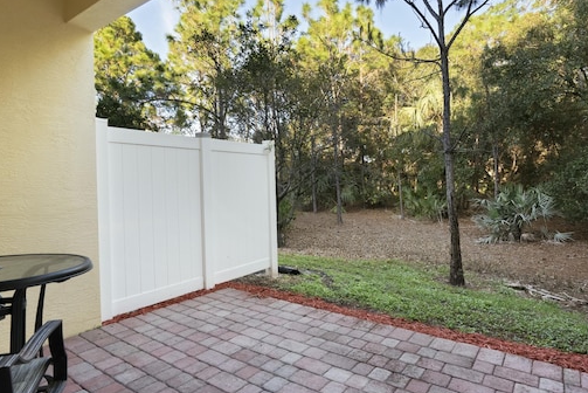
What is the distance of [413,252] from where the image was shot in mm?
7429

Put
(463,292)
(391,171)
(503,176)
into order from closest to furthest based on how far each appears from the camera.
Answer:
1. (463,292)
2. (503,176)
3. (391,171)

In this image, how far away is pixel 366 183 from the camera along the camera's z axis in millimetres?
12889

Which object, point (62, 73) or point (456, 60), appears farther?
point (456, 60)

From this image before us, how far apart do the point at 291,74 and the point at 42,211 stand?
5.76 metres

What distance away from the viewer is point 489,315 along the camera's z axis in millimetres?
3099

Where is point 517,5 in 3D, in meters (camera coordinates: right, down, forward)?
(5.62, -4.82, 8.51)

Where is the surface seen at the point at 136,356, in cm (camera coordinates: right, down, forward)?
(-108, 109, 236)

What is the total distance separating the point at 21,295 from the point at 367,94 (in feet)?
37.0

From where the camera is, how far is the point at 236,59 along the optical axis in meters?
7.10

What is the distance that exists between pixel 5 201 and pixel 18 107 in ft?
2.22

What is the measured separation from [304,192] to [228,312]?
717 cm

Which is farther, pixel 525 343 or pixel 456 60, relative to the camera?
pixel 456 60

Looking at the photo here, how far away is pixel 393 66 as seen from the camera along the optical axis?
37.1ft

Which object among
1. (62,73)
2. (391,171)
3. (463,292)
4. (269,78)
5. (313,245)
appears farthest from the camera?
(391,171)

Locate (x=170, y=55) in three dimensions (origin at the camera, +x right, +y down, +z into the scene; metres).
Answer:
(-3.17, -3.61, 8.63)

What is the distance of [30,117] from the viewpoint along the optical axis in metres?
2.48

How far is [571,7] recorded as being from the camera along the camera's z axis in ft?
22.9

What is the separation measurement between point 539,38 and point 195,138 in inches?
320

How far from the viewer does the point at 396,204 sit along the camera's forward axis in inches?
524

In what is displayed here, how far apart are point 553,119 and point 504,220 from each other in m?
2.98

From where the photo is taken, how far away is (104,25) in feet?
8.95

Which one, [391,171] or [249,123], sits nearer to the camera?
[249,123]
